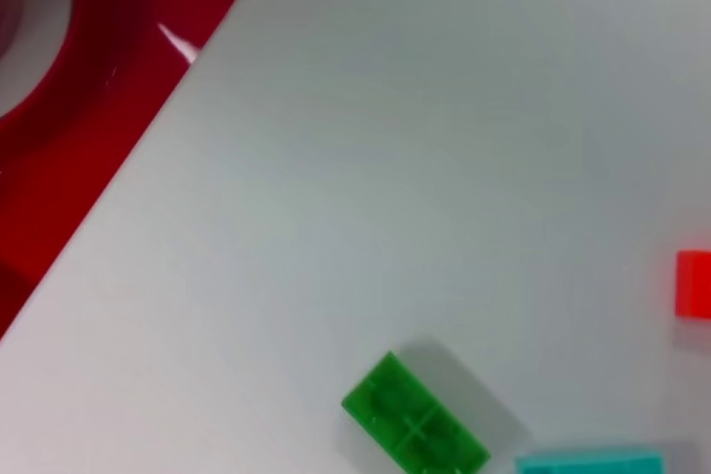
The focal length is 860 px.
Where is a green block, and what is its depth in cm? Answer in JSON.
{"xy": [393, 405], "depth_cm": 19.3}
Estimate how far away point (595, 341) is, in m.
0.20
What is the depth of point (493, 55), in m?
0.21
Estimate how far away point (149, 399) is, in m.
0.20
